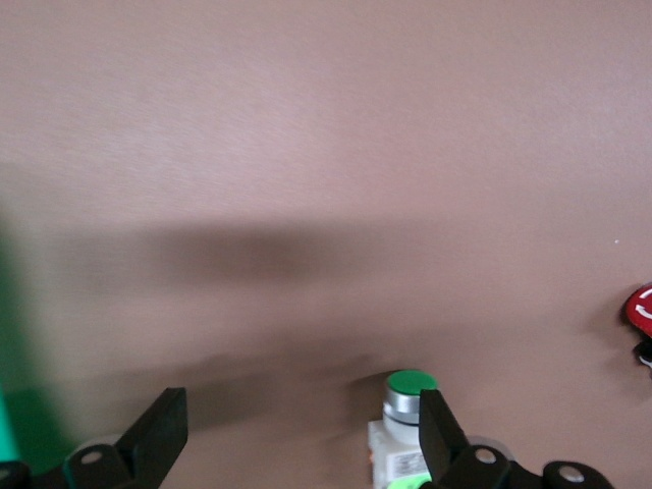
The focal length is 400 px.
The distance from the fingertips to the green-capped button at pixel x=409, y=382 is 6.1cm.
